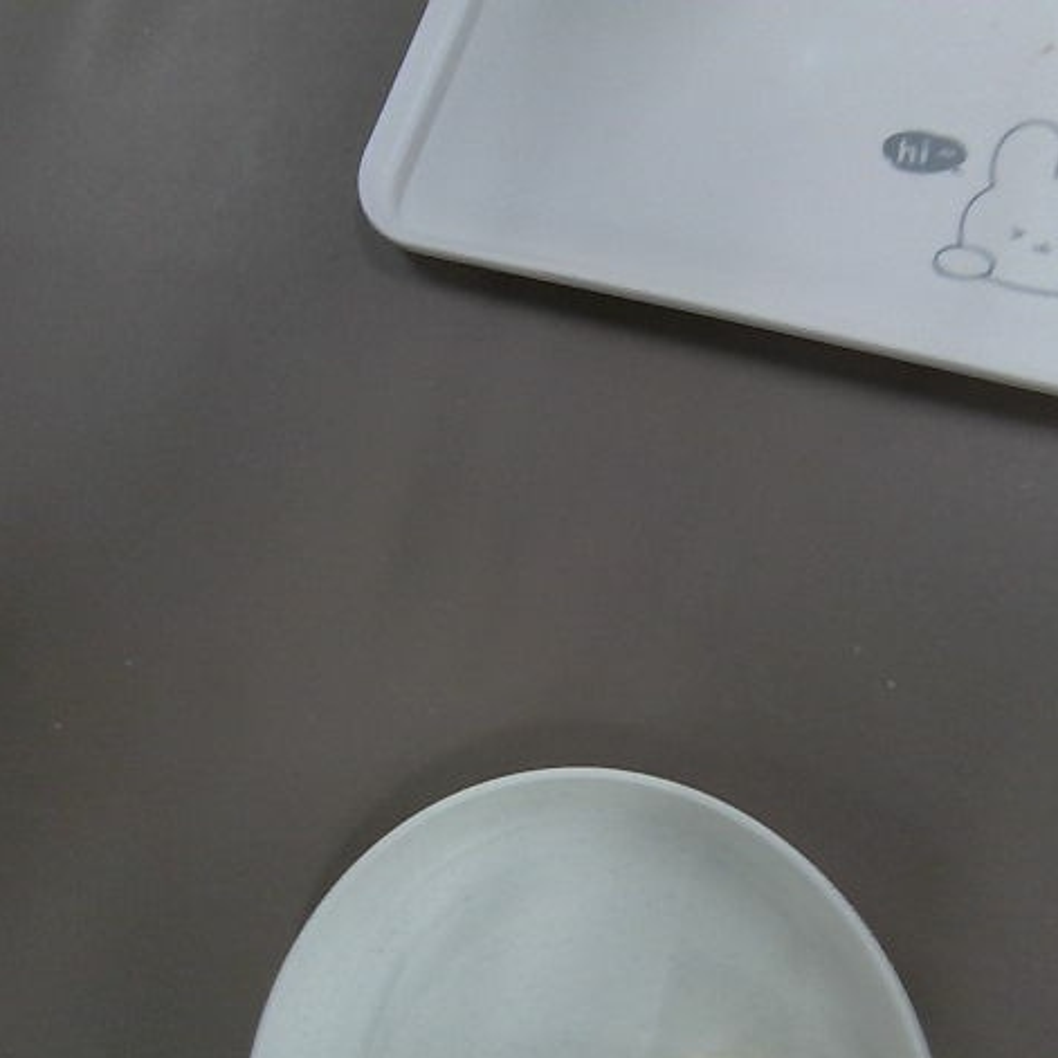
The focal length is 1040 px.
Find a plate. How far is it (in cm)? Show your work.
Pixel: (587, 922)
Edge pixels: (308, 923), (861, 923)
Span in the image = 861 − 308 = 553 px
Physical span ≈ 16.4 cm
Distance from the camera = focal length × physical span / span in the image = 1040 × 16.4 / 553 = 30.8 cm
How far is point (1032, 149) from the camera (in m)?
0.353
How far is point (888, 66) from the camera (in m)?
0.374
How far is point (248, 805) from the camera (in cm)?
35.7
